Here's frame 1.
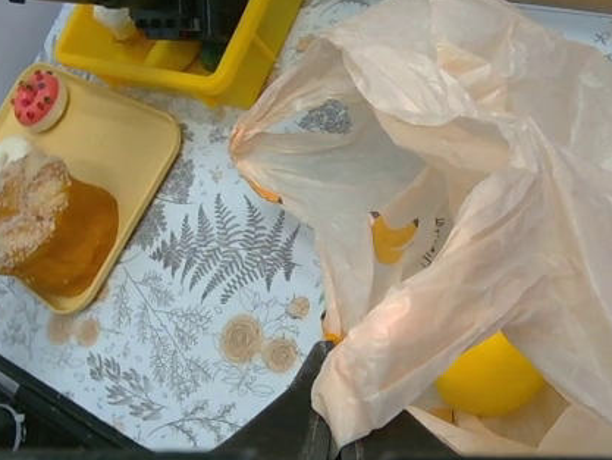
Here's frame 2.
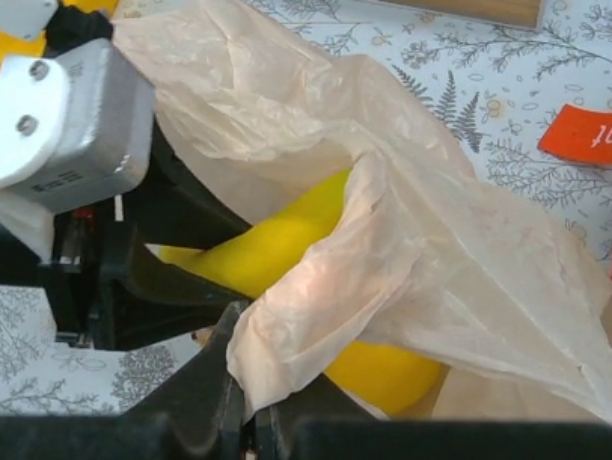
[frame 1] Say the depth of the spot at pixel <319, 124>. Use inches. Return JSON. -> {"answer_in": 20}
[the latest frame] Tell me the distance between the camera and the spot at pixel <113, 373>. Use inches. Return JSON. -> {"answer_in": 17}
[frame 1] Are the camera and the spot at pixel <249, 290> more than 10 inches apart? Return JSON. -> {"answer": true}
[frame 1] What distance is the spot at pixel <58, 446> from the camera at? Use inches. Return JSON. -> {"answer_in": 20}
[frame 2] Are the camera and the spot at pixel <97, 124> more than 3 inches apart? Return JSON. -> {"answer": true}
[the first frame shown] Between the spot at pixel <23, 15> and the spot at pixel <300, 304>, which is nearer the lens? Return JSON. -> {"answer": "spot at pixel <300, 304>"}
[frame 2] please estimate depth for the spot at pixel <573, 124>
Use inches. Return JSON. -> {"answer_in": 17}
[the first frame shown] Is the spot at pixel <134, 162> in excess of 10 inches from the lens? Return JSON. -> {"answer": true}
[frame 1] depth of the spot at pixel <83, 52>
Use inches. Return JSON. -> {"answer_in": 25}
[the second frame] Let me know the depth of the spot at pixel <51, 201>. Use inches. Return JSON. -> {"answer_in": 7}
